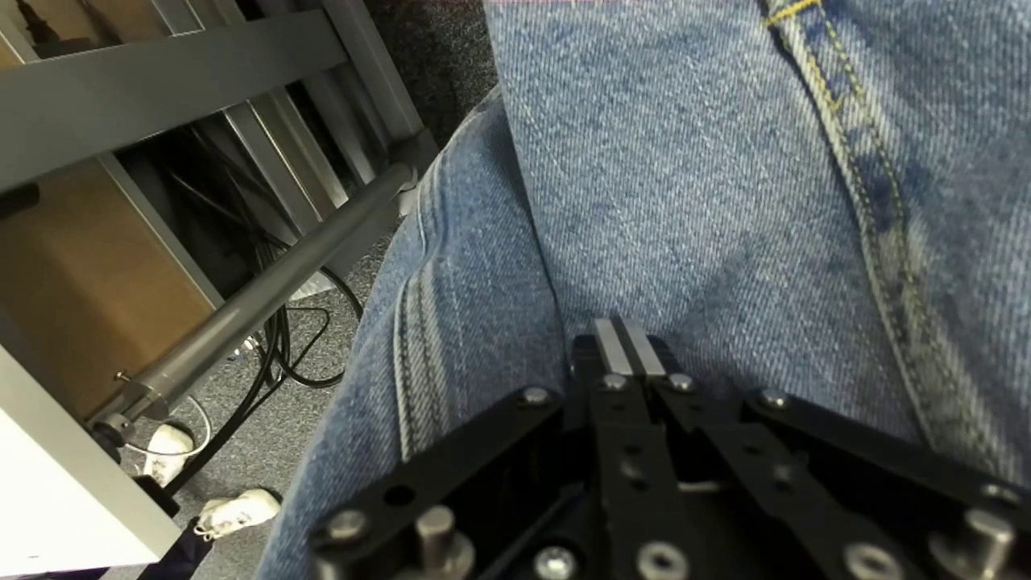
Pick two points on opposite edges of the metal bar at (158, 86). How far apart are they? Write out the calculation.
True size ≈ 8.3 cm
Edge pixels: (143, 42), (173, 126)
Apparent size = √((173 − 143)² + (126 − 42)²) = 89 px
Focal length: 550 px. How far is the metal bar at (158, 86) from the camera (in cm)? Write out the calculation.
Depth = focal length × true size ÷ apparent size = 550 × 8.3 ÷ 89 = 51.3 cm
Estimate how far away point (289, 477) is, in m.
1.654
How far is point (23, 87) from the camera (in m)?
0.430
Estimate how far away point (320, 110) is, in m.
0.910
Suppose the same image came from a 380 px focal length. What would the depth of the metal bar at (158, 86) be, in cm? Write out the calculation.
Depth = focal length × true size ÷ apparent size = 380 × 8.3 ÷ 89 = 35.4 cm
